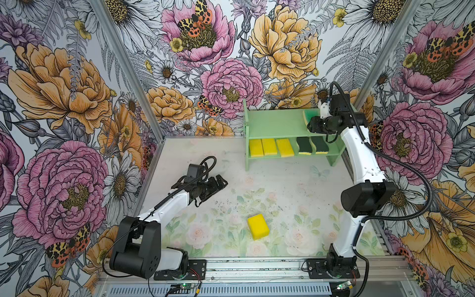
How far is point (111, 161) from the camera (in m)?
0.811
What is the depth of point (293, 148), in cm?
99.1
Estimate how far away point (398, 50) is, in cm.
81.9
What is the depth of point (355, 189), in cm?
52.5
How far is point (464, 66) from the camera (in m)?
0.576
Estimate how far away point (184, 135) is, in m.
1.293
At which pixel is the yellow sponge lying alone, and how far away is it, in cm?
(259, 228), 82.3 cm
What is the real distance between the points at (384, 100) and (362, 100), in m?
0.153
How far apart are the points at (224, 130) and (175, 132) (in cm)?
32.6
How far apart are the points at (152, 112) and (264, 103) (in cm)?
67.0
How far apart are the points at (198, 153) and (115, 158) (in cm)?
43.6
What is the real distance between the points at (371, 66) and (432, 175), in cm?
57.6
